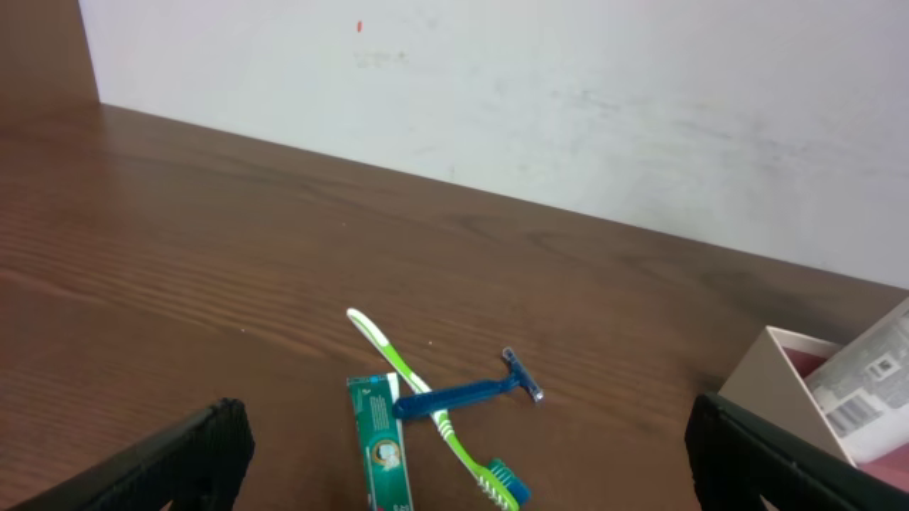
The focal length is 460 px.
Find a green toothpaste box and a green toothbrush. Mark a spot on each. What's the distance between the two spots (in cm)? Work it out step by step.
Green toothpaste box: at (374, 389), depth ≈ 29.3 cm
Green toothbrush: at (493, 487), depth ≈ 25.4 cm
Difference across the image ≈ 8.5 cm
Depth difference = 29.3 - 25.4 = 3.9 cm
Distance = sqrt(difference across the image^2 + depth difference^2) = sqrt(8.5^2 + 3.9^2) = 9.4 cm
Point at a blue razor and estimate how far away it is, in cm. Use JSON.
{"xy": [415, 406], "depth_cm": 28.3}
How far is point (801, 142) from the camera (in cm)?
53.4
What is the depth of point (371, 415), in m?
0.27
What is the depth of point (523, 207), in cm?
60.0
